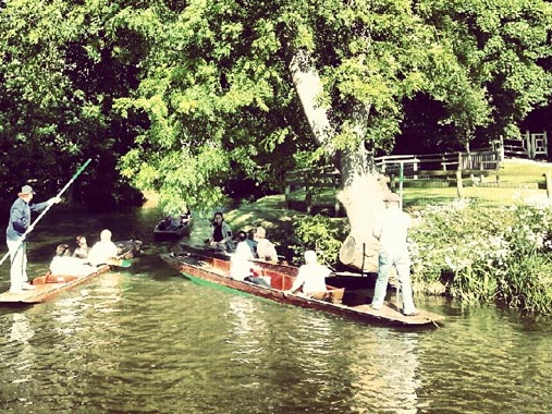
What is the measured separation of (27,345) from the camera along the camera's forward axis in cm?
1292

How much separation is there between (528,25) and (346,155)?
18.6 m

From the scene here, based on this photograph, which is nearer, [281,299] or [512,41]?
[281,299]

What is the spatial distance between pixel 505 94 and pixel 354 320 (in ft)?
79.2

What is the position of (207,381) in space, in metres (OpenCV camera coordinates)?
(-1.00, 2.56, 10.74)

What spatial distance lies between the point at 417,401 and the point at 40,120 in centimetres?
3371

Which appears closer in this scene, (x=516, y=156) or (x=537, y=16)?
(x=537, y=16)

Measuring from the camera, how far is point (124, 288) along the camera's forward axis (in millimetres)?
18293

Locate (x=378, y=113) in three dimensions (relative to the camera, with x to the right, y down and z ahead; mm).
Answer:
(3105, -2826, 22405)

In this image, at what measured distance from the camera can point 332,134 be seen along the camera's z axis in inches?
689

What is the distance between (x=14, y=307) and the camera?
16.1 m

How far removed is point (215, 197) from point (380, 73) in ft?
16.6

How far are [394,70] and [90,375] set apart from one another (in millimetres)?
9396

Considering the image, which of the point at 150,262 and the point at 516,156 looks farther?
the point at 516,156

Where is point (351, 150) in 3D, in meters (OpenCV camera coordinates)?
(1.79, -1.34, 17.58)

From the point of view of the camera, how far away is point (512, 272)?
15.2m

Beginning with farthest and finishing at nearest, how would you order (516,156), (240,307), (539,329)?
(516,156) → (240,307) → (539,329)

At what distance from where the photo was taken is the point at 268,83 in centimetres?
1778

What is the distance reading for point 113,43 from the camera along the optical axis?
2140 centimetres

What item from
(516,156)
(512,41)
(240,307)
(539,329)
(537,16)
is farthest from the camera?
(516,156)

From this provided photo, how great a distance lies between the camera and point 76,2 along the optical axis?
778 inches

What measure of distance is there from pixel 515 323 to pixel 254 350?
16.6 ft

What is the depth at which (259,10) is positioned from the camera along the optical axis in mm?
17043
